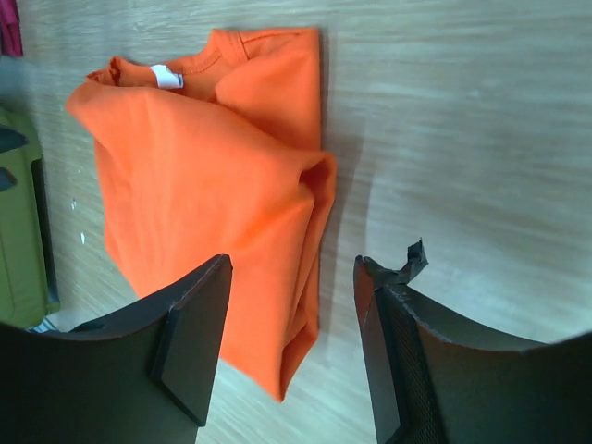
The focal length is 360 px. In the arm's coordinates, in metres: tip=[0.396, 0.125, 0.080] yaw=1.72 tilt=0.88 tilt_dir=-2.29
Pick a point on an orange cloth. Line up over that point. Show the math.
Orange cloth: at (213, 166)
Where the gripper would land: (364, 232)
Gap right in the picture: about -0.068 m
Gap up in the picture: about 0.036 m
Picture right, in the arm's axes = (cos(yaw), sin(yaw)) = (cos(1.72), sin(1.72)) = (-0.149, 0.989)
Picture up, in the arm's axes = (-sin(yaw), cos(yaw)) = (-0.989, -0.149)
Move = gap right * picture right + gap up * picture up = -0.068 * (-0.149, 0.989) + 0.036 * (-0.989, -0.149) = (-0.025, -0.073) m
Target = tip + move = (0.396, 0.125) + (-0.025, -0.073) = (0.371, 0.052) m
Length of the move = sqrt((-0.025)^2 + (-0.073)^2) = 0.077 m
Already lined up (within 0.02 m)? 0.077 >= 0.02, so no
